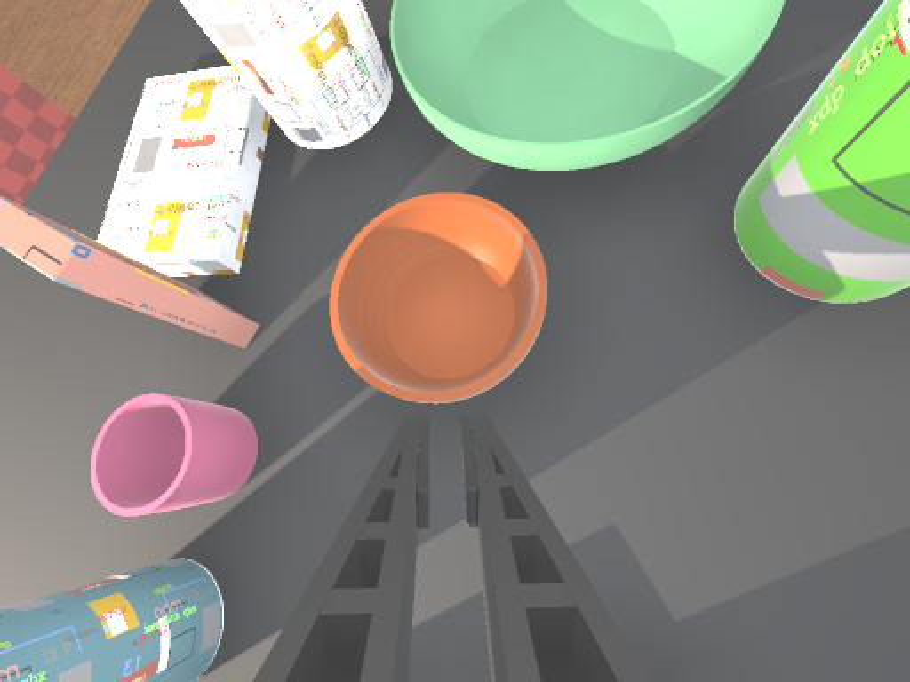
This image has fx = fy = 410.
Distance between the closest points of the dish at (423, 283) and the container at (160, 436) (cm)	7
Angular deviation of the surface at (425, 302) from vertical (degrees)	90
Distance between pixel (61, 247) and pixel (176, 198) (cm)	12
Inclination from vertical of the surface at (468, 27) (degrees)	58
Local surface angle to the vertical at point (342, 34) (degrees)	0
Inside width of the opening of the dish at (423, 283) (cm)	9
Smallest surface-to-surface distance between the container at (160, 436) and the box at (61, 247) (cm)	3
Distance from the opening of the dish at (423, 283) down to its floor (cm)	3
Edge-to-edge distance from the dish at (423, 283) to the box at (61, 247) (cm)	6
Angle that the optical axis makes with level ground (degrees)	71
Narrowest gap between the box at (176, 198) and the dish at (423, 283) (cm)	8
